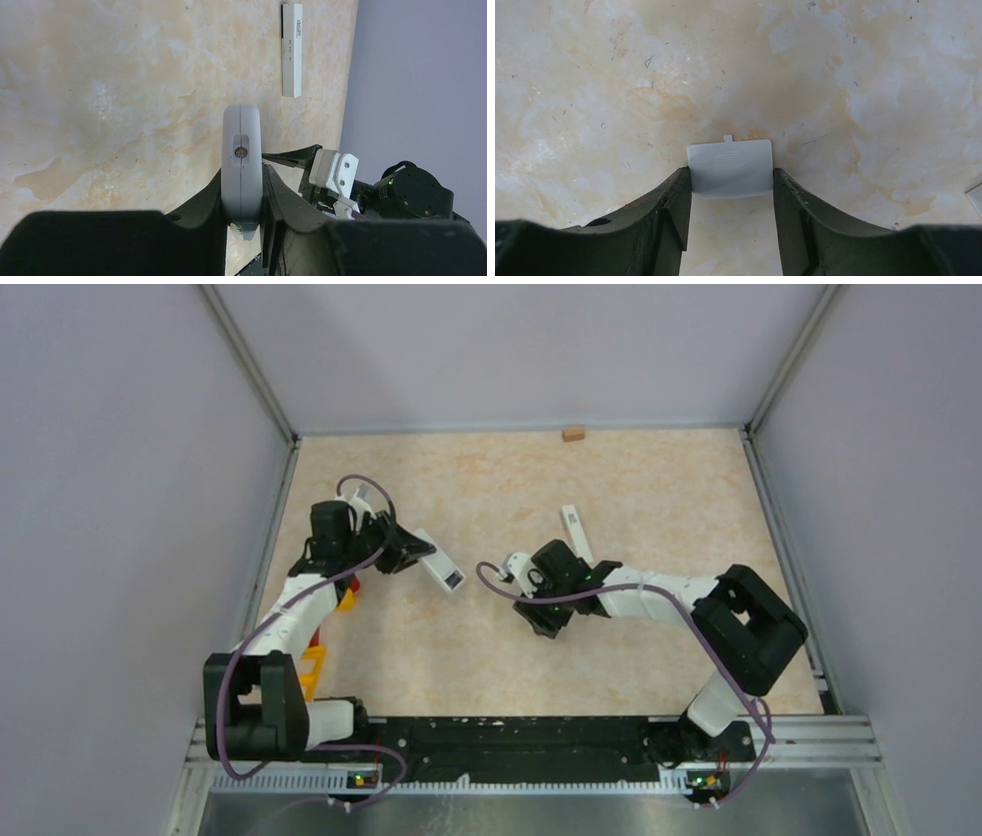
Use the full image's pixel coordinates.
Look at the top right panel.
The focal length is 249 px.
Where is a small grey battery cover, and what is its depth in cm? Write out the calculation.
Position in the image: (731, 166)
Edge pixels: (690, 168), (772, 164)
Apparent span = √((772 − 690)² + (168 − 164)²) = 82 px
Physical span ≈ 4.9 cm
Depth = focal length × physical span ÷ apparent span = 249 × 4.9 ÷ 82 = 14.9 cm
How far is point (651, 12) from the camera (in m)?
0.124
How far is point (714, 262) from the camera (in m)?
0.175
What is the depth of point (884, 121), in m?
0.140
